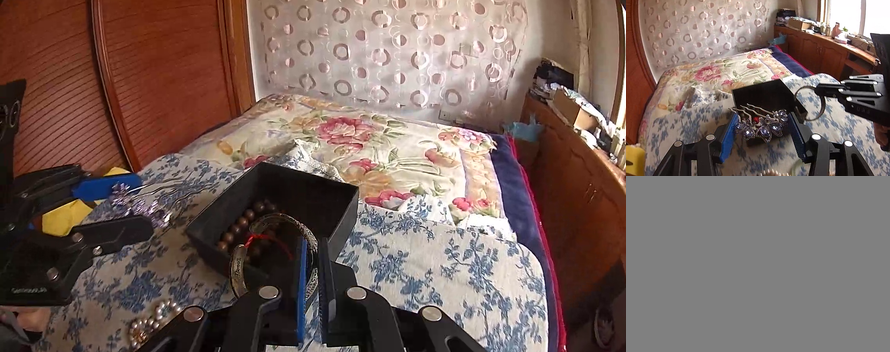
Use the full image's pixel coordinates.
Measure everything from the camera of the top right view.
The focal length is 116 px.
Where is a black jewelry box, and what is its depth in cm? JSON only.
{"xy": [763, 93], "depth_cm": 29.7}
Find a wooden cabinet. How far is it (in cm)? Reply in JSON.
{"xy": [817, 49], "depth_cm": 136.1}
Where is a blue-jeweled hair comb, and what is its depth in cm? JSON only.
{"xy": [763, 127], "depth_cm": 11.4}
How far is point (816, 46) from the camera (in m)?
1.373
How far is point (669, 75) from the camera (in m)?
0.913
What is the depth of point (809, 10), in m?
1.631
